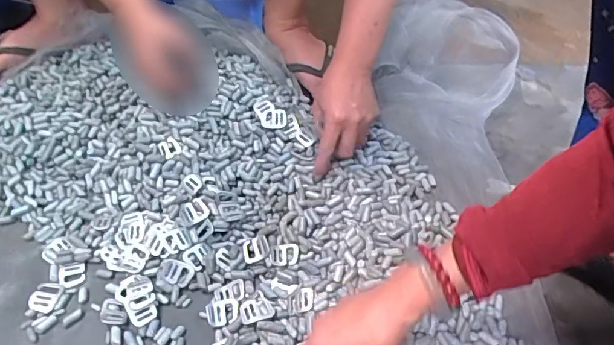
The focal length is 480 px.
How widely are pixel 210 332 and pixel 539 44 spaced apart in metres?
0.953

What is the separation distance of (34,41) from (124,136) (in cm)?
28.0

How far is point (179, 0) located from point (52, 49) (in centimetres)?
21.8

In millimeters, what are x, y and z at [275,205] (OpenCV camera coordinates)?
(-38, 41, 578)

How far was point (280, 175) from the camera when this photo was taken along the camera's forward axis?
1.965 feet

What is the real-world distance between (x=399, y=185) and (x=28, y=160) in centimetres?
48.2

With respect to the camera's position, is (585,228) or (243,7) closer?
(585,228)

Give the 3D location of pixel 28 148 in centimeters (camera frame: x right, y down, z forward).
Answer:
(-36.7, -3.2, 62.8)

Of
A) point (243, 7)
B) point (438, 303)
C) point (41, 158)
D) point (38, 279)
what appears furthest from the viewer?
point (243, 7)

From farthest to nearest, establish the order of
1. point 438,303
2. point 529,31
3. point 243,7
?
point 529,31 → point 243,7 → point 438,303

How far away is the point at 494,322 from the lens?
1.557 ft

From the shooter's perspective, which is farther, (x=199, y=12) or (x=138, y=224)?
(x=199, y=12)

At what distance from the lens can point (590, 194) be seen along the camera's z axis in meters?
0.322

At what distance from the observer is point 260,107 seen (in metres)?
0.635

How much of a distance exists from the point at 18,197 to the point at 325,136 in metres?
0.392

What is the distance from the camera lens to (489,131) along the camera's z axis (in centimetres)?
65.6

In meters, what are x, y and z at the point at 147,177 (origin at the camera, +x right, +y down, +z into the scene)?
(-0.197, 0.006, 0.588)

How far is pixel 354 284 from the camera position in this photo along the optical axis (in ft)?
1.647

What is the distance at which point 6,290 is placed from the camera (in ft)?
1.644

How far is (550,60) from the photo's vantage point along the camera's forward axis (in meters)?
1.042

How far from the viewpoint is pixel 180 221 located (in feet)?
1.799

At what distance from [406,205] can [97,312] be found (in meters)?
0.359

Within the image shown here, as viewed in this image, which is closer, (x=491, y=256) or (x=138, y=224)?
(x=491, y=256)
